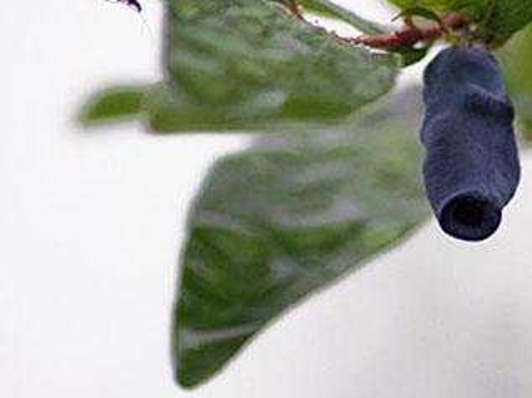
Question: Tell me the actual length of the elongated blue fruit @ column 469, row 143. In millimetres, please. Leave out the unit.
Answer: 18

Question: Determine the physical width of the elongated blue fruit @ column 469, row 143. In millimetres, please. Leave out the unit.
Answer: 8

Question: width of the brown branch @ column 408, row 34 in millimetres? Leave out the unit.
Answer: 2

